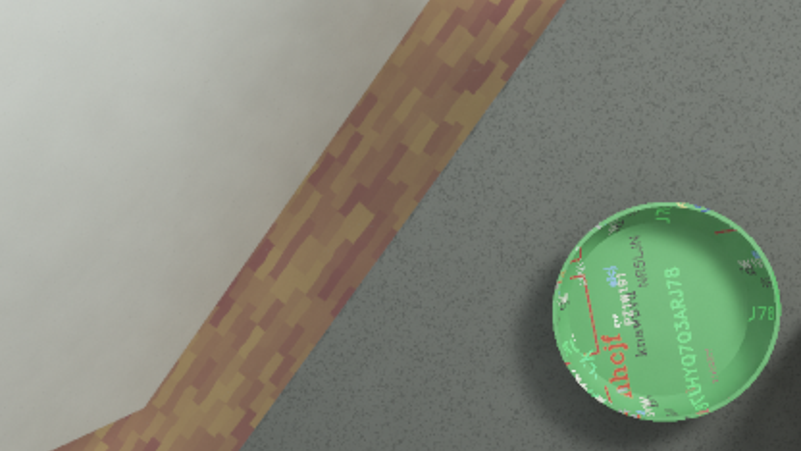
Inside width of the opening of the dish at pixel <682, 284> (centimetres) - 11.0 cm
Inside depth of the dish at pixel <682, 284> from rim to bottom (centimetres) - 1.8 cm
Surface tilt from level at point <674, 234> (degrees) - 1 degree
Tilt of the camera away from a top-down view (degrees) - 7 degrees
